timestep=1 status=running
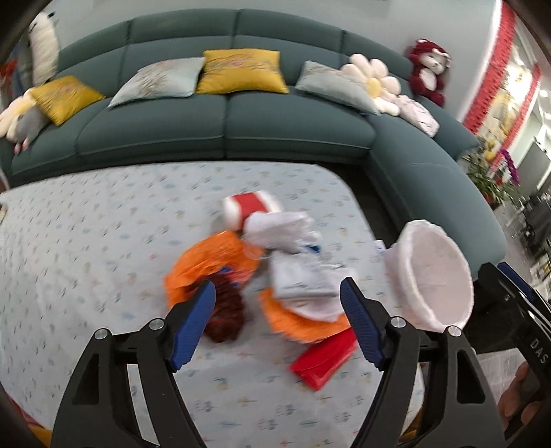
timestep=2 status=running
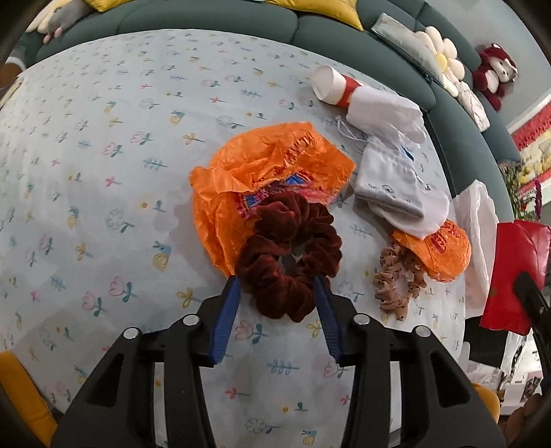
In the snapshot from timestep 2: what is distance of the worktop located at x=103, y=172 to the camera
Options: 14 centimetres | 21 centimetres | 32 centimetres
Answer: 14 centimetres
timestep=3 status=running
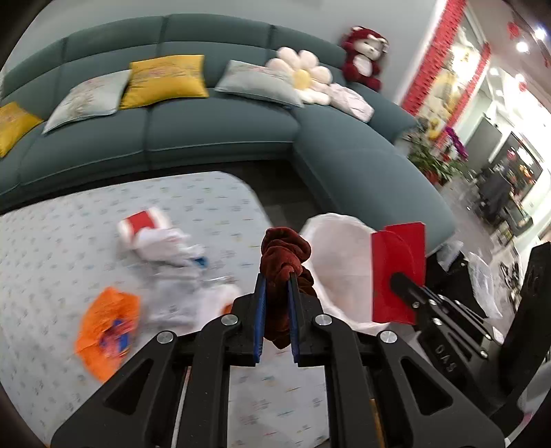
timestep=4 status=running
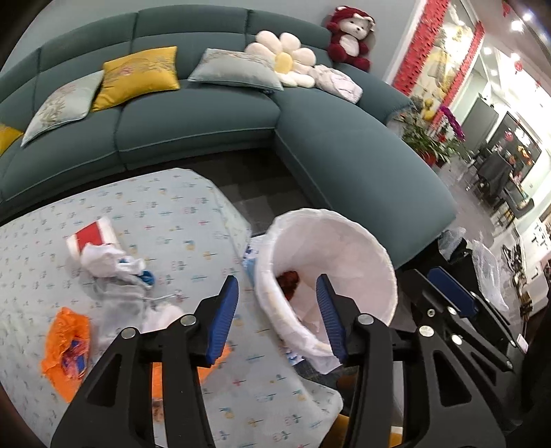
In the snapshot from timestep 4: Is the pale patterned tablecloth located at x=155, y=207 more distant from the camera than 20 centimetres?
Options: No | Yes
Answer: Yes
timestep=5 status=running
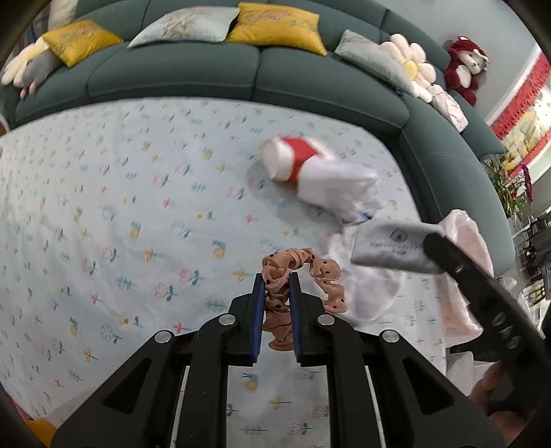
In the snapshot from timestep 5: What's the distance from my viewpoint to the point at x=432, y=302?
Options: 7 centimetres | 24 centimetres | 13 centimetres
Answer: 24 centimetres
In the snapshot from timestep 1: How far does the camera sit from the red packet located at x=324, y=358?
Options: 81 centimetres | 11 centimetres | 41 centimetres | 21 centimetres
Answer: 21 centimetres
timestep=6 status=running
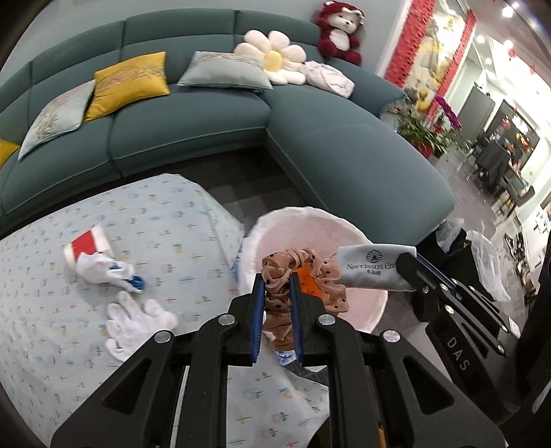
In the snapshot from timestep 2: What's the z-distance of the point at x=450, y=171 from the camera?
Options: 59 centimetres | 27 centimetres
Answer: 59 centimetres
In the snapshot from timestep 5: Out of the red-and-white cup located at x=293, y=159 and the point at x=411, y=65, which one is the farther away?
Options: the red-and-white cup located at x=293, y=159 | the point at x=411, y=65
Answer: the point at x=411, y=65
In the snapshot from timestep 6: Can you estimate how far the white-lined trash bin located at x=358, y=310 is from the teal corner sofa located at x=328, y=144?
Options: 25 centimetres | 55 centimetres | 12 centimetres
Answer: 55 centimetres
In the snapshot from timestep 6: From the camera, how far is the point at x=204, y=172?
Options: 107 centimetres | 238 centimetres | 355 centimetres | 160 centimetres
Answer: 107 centimetres
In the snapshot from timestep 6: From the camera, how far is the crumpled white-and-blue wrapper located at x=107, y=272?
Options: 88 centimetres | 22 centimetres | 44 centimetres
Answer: 22 centimetres
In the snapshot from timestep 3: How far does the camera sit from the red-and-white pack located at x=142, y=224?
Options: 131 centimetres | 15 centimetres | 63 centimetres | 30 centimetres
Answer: 30 centimetres
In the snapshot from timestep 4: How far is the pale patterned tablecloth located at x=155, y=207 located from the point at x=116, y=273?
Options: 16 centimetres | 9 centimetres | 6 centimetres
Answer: 16 centimetres
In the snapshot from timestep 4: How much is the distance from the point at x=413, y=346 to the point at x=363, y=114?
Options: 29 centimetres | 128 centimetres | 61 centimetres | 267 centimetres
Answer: 128 centimetres
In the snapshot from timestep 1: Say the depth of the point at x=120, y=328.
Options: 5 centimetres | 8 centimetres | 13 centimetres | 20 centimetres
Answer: 20 centimetres
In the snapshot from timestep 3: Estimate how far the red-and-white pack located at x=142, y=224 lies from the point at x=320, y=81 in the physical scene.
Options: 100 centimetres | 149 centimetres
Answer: 149 centimetres
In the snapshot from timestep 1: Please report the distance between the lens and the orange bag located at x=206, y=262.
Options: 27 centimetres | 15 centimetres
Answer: 27 centimetres
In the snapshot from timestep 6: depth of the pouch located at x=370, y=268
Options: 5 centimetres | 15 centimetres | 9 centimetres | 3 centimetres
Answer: 15 centimetres
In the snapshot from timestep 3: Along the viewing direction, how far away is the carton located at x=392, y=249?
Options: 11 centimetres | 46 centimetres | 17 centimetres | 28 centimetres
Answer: 17 centimetres
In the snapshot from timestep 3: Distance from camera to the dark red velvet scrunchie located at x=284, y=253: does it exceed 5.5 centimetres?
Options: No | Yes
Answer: Yes
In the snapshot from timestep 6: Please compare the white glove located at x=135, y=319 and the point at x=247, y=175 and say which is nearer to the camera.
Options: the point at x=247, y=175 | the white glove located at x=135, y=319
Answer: the white glove located at x=135, y=319
